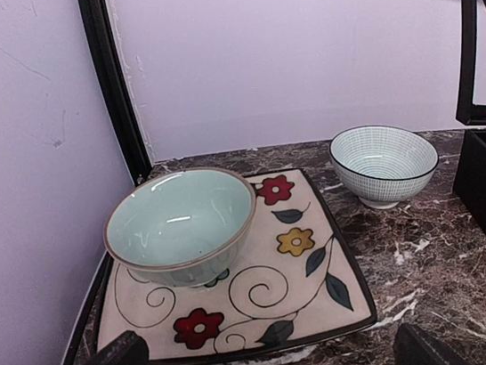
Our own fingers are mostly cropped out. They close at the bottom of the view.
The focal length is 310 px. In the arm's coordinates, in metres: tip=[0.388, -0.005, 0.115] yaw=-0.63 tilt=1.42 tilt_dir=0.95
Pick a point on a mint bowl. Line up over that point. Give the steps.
Mint bowl: at (179, 227)
Spot straight below the gripper: below the picture
Offset right in the picture: about -0.086 m
Offset up in the picture: about 0.150 m
Picture right, in the arm's axes = (cos(yaw), sin(yaw)) = (cos(-0.63), sin(-0.63)) = (0.808, -0.589)
Picture up, in the arm's axes = (-sin(yaw), cos(yaw)) = (0.589, 0.808)
Move = offset right * picture right + offset up * picture up = -0.086 * (0.808, -0.589) + 0.150 * (0.589, 0.808) = (0.019, 0.172) m
Target = tip + move = (0.388, -0.005) + (0.019, 0.172) = (0.407, 0.167) m
Distance to move = sqrt(0.019^2 + 0.172^2) = 0.173 m
Lined up before moving (within 0.02 m)? 0.173 >= 0.02, so no
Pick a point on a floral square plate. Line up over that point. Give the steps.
Floral square plate: at (316, 275)
Spot straight below the gripper: below the picture
Offset right in the picture: about 0.027 m
Offset up in the picture: about 0.109 m
Picture right, in the arm's axes = (cos(yaw), sin(yaw)) = (cos(-0.63), sin(-0.63)) = (0.808, -0.589)
Picture up, in the arm's axes = (-sin(yaw), cos(yaw)) = (0.589, 0.808)
Move = offset right * picture right + offset up * picture up = 0.027 * (0.808, -0.589) + 0.109 * (0.589, 0.808) = (0.086, 0.072) m
Target = tip + move = (0.388, -0.005) + (0.086, 0.072) = (0.474, 0.067) m
Distance to move = sqrt(0.086^2 + 0.072^2) = 0.112 m
Lined up before moving (within 0.02 m)? 0.112 >= 0.02, so no
